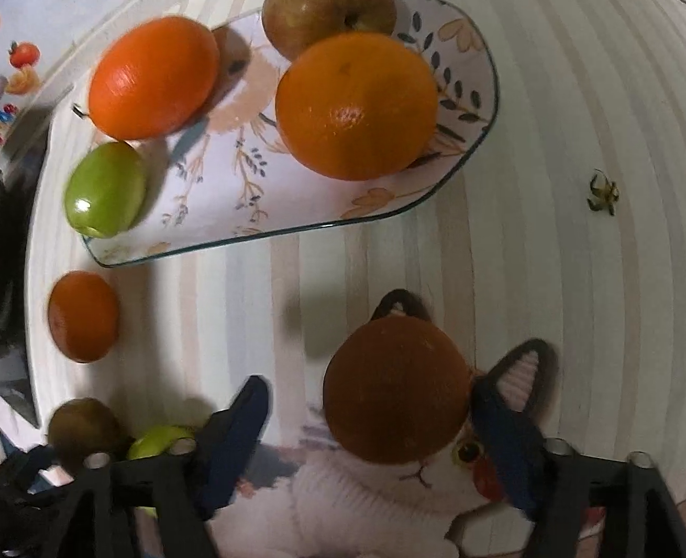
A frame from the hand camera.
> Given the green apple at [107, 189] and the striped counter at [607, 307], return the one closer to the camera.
striped counter
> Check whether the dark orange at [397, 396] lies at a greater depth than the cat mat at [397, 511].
No.
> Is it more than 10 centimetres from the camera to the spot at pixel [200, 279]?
Yes.
